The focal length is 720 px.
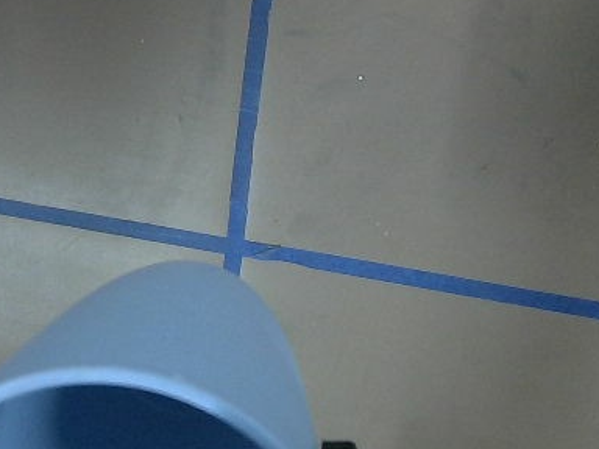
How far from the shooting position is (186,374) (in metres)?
0.123

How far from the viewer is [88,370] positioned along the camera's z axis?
0.392 ft

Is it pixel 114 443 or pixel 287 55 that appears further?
pixel 287 55

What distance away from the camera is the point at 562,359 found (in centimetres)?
40.0

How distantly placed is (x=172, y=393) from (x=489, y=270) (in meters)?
0.297

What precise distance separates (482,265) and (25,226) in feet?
0.852

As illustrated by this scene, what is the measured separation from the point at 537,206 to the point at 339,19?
139mm

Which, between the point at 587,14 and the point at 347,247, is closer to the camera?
the point at 587,14

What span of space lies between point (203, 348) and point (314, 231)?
25.7 cm

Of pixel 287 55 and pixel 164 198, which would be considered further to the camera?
pixel 164 198

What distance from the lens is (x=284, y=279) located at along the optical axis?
405 mm

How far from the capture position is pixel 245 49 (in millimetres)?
370

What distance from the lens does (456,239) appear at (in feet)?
1.270

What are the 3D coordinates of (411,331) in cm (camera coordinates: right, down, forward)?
(6.2, 6.0, 40.6)

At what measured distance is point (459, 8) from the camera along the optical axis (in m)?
0.352

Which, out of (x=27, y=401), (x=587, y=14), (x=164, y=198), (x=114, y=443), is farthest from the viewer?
(x=164, y=198)

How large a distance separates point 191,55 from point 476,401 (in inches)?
9.78

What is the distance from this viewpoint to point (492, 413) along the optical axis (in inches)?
16.34

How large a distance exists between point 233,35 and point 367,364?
197 millimetres

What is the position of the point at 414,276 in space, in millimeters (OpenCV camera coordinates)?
(62, 28, 396)

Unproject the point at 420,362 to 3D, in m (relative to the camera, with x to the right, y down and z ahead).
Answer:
(0.068, 0.078, 0.411)

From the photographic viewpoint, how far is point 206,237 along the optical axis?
404 mm

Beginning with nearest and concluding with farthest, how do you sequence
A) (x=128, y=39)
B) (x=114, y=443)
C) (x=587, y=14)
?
1. (x=114, y=443)
2. (x=587, y=14)
3. (x=128, y=39)
